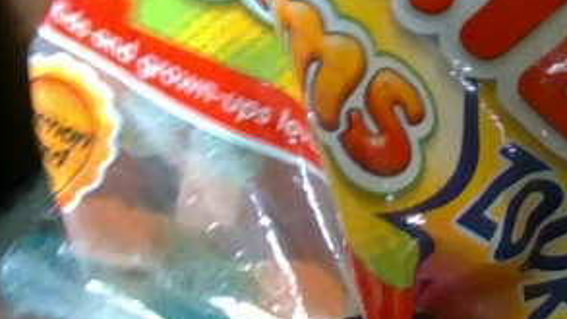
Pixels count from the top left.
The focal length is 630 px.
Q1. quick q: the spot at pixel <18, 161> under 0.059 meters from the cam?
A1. no

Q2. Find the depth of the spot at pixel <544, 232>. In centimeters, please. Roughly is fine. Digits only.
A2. 8

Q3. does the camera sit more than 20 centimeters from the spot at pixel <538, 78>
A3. no

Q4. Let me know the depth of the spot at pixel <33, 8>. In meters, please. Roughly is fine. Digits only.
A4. 0.13

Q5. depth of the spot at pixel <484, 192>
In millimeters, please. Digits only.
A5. 84

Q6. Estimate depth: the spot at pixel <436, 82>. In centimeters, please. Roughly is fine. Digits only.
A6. 8

